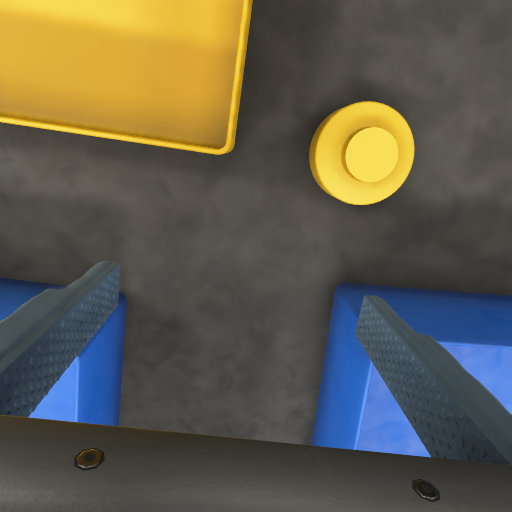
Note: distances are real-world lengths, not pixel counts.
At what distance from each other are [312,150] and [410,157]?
9.7cm

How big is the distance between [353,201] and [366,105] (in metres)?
0.092

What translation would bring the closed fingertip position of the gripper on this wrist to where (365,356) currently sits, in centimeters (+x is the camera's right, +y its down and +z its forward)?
(10.3, 6.4, 13.0)

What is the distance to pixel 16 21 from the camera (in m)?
0.368

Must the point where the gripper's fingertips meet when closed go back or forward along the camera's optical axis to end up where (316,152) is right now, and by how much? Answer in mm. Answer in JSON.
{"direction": "forward", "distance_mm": 174}

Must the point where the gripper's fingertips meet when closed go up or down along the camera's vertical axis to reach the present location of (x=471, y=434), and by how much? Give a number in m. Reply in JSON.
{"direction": "down", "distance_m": 0.027}

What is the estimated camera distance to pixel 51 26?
37.0cm

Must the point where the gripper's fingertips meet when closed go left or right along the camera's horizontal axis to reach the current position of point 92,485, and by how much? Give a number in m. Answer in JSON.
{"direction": "left", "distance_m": 0.018}

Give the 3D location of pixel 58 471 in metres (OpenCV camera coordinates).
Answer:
(-0.031, 0.034, 0.061)

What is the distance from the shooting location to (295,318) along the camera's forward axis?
465 mm

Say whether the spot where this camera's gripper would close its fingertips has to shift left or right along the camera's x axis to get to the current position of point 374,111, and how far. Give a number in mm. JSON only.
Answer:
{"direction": "right", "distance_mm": 121}

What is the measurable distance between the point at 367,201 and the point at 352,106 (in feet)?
0.306

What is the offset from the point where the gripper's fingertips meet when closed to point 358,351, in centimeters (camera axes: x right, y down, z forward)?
(10.2, 6.4, 14.9)

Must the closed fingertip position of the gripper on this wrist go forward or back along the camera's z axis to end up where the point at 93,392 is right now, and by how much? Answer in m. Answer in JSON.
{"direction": "forward", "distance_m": 0.157}

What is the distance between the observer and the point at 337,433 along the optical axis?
0.399 meters

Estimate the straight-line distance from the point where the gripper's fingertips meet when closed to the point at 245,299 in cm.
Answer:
25.1

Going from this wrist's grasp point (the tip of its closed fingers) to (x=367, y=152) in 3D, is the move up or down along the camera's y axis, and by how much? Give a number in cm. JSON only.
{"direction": "up", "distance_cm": 12.1}

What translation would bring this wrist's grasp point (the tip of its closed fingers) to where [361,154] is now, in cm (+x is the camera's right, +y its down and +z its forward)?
(10.7, -11.9, 15.6)

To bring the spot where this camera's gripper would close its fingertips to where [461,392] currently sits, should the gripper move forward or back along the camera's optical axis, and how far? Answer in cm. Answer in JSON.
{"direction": "back", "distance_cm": 8.4}

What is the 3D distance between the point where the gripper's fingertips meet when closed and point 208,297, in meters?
0.253
